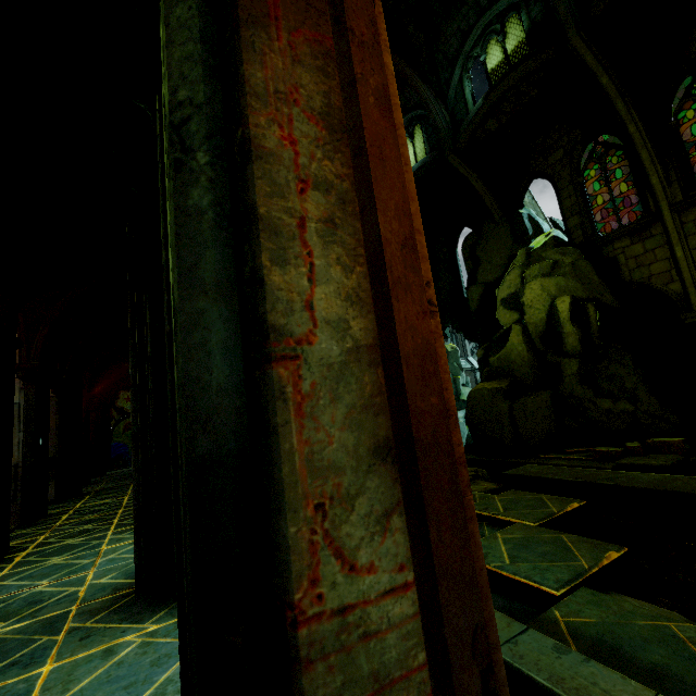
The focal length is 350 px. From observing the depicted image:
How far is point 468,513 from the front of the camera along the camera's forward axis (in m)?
1.00

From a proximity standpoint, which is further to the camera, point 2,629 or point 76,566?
point 76,566

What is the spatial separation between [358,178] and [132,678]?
2987mm

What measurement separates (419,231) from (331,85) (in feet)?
1.68

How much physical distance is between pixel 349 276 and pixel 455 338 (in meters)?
40.1

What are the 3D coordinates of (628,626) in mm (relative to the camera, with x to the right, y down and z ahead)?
(1771, 1764, 2201)

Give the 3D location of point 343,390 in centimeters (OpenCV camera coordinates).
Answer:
(-1, 8, 63)

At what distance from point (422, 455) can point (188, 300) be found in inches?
24.4

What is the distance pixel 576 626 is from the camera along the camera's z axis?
2.26m

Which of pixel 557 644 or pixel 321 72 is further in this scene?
pixel 557 644

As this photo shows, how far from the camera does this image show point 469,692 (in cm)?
73

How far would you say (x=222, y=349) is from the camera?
69 centimetres

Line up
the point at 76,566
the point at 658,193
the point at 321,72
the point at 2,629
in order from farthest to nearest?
1. the point at 658,193
2. the point at 76,566
3. the point at 2,629
4. the point at 321,72

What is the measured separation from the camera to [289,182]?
26.5 inches

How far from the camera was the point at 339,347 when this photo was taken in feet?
2.11

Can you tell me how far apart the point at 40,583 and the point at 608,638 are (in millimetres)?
5219

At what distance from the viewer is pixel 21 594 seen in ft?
11.6

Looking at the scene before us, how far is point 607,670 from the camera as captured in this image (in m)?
1.50

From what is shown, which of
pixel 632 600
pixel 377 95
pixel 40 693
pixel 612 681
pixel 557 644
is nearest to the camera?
pixel 377 95

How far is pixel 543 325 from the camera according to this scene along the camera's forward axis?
14.1 metres

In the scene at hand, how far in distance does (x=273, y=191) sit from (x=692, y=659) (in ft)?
10.1

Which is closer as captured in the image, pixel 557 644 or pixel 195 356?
pixel 195 356

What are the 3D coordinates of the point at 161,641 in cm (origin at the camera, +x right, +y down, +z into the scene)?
(-129, 203, 241)
